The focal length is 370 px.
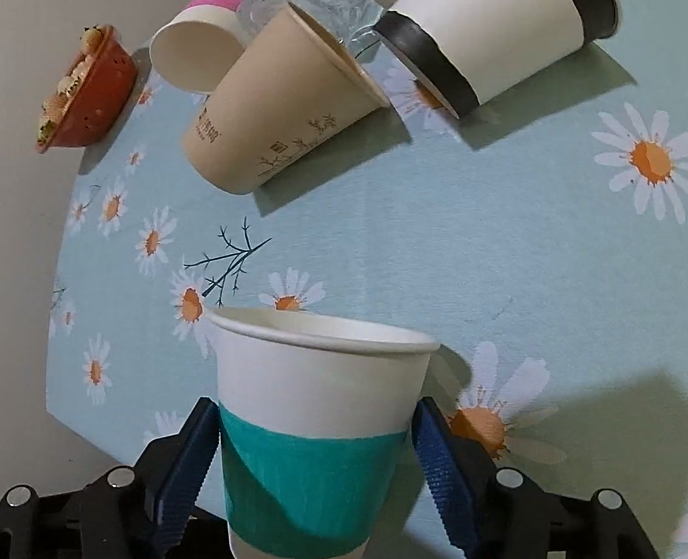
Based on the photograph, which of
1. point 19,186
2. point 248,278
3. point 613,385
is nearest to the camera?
point 613,385

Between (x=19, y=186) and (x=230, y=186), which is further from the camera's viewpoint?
(x=19, y=186)

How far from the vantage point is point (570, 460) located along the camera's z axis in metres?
0.105

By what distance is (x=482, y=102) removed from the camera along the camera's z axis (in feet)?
0.432

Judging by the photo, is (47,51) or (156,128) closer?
(156,128)

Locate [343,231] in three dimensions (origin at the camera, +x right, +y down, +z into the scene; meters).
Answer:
(0.000, -0.022, 0.172)

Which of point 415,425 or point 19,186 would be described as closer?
point 415,425

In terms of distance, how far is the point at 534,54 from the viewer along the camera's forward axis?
0.361ft

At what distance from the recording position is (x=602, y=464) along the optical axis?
98mm

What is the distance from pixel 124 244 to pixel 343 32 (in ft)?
0.777

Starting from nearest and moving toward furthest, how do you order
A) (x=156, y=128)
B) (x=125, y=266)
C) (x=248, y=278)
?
(x=248, y=278) < (x=125, y=266) < (x=156, y=128)

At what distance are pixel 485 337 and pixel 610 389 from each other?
0.175ft

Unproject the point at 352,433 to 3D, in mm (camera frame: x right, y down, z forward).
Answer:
(2, 37, 85)

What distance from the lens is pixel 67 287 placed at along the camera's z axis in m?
0.335

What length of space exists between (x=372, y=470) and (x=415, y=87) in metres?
0.170

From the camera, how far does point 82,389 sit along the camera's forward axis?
0.915 ft

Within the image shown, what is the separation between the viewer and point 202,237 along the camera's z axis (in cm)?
22.2

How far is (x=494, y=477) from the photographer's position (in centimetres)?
7.2

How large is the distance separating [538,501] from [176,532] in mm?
82

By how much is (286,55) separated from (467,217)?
0.318 feet

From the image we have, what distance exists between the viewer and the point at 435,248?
0.149 meters

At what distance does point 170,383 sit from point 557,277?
220mm

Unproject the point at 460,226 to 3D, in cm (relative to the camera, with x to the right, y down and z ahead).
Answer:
(4.7, -2.2, 14.5)
